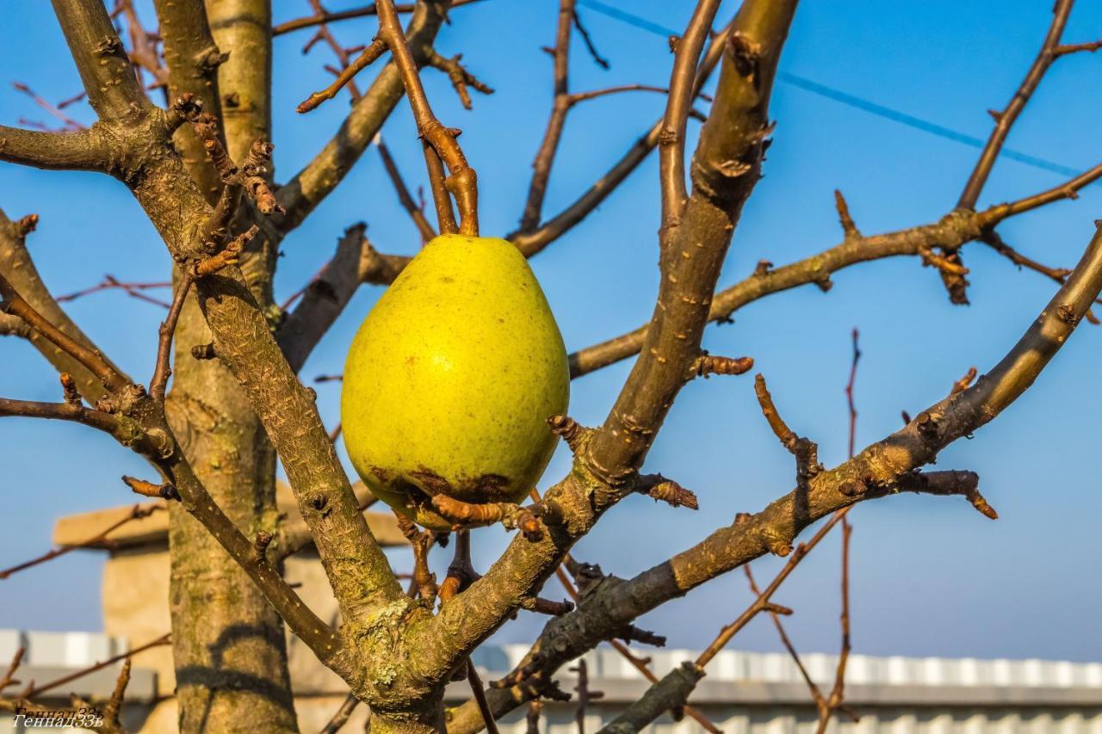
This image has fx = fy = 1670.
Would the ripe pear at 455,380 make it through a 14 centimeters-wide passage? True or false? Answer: True.
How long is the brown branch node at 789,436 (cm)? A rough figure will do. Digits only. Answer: 4
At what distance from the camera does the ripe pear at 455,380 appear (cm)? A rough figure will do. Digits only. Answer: 51
